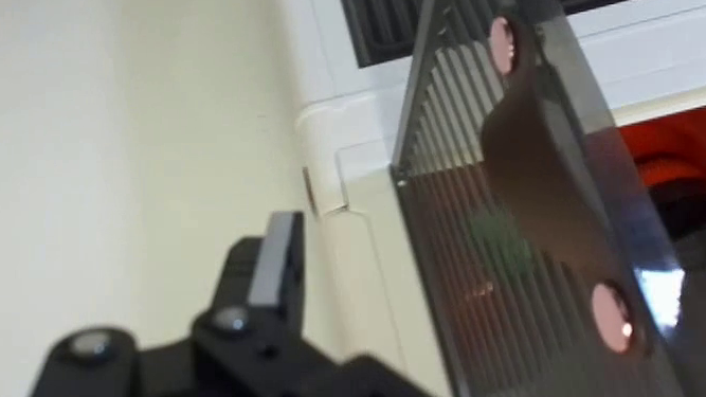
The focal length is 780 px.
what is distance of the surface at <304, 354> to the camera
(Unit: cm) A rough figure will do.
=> 11 cm
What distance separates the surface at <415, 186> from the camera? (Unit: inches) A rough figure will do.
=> 15 in
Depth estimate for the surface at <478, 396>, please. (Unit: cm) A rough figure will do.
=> 34 cm
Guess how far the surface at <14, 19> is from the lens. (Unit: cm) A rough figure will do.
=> 83 cm
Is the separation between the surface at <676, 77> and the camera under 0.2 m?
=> no
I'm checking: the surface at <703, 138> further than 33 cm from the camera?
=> yes
